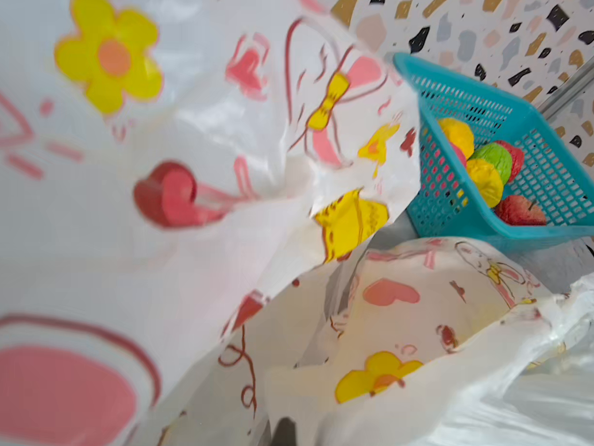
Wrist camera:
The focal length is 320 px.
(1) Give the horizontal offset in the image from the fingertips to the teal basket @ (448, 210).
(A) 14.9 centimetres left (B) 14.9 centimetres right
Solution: B
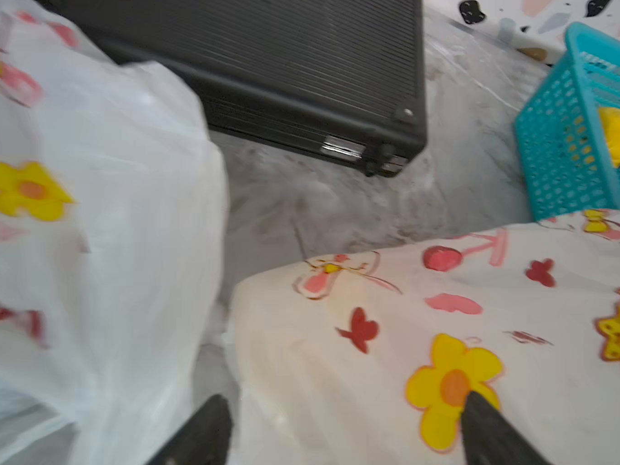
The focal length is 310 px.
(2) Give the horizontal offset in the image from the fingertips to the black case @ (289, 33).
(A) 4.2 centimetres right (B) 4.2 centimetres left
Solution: B
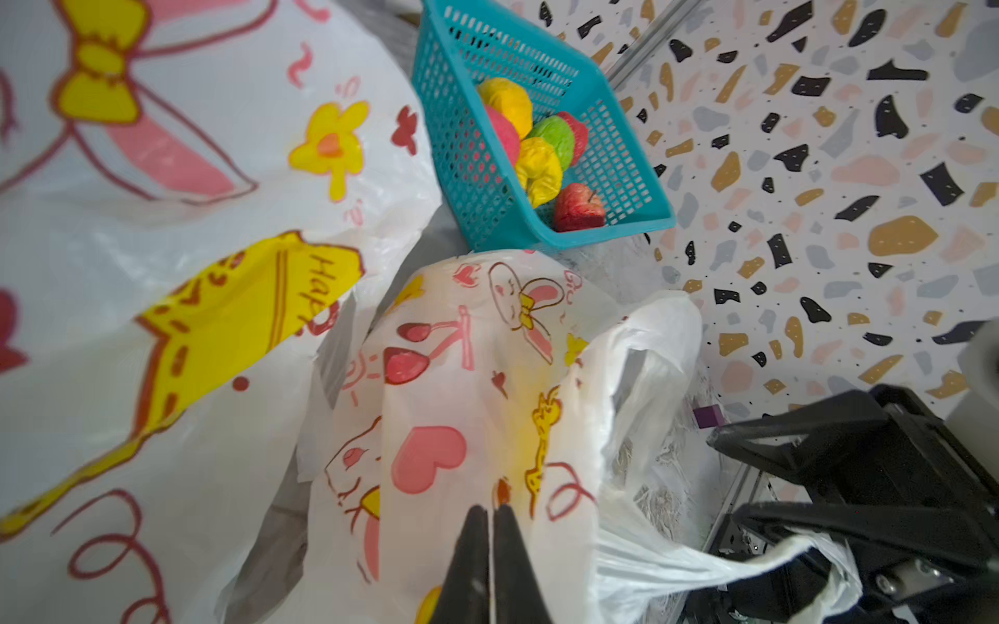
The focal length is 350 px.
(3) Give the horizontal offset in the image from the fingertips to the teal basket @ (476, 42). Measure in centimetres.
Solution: 1.9 centimetres left
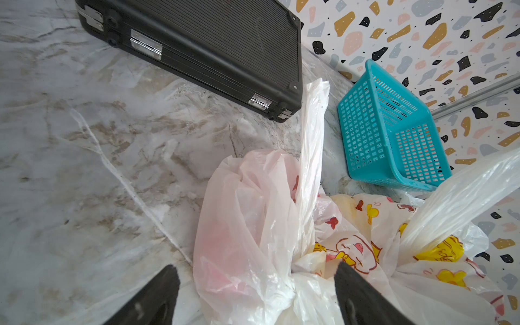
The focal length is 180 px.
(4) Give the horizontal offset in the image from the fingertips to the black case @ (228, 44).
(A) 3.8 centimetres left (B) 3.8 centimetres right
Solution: A
